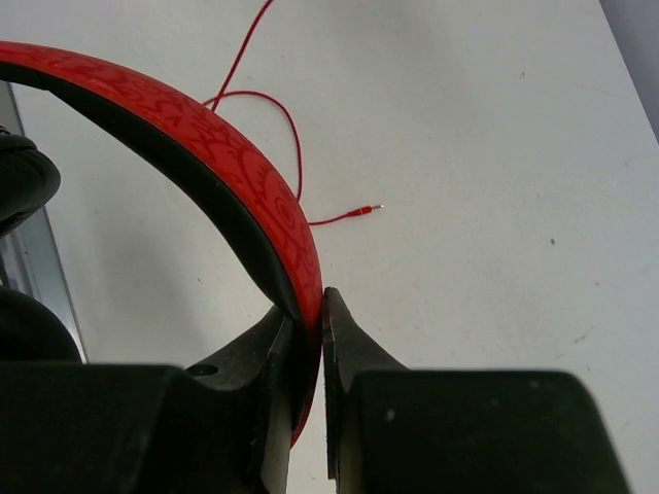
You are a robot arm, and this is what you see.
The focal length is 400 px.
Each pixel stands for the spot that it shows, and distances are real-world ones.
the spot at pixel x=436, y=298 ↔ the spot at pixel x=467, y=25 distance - 339 mm
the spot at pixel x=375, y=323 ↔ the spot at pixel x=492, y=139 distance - 258 mm
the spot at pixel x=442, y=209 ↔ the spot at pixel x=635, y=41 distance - 380 mm
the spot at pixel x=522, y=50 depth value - 500 mm
